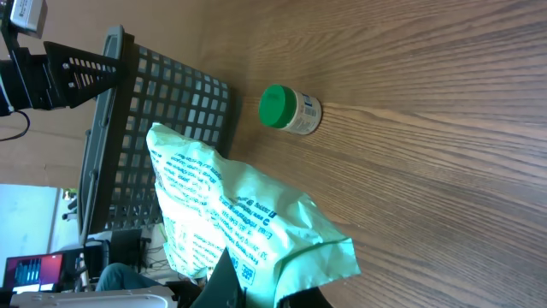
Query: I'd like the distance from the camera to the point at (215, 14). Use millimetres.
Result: 863mm
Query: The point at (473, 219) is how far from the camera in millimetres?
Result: 276mm
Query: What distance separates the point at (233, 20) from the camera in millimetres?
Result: 760mm
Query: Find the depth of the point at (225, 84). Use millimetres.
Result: 641mm
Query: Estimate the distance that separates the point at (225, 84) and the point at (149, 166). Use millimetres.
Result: 246mm
